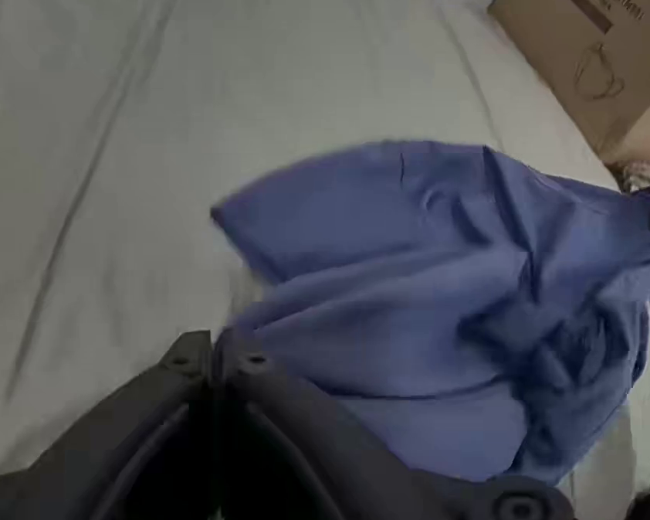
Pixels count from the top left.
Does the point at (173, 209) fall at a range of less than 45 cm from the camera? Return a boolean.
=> True
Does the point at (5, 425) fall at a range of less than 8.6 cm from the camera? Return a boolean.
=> False
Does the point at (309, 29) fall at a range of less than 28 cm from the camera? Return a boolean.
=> False
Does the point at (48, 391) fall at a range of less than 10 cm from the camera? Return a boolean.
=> False
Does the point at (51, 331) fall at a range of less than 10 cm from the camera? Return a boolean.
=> False
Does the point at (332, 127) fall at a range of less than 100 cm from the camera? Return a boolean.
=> True
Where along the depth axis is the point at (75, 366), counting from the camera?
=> About 22.9 cm
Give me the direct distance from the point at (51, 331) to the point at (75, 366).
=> About 2.6 cm
